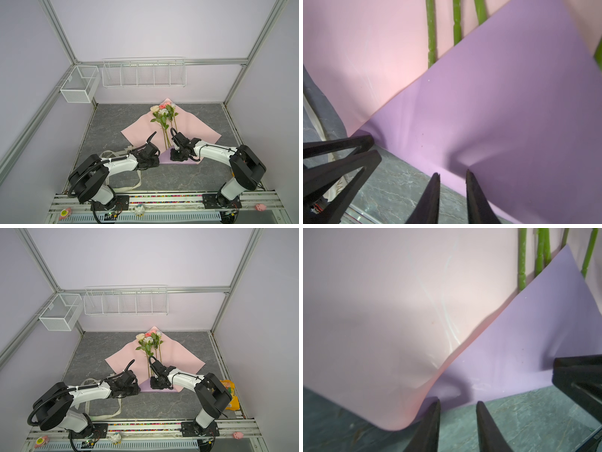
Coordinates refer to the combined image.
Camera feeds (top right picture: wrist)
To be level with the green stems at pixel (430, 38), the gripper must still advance 3.6 centimeters.
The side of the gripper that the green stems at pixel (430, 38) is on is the left.
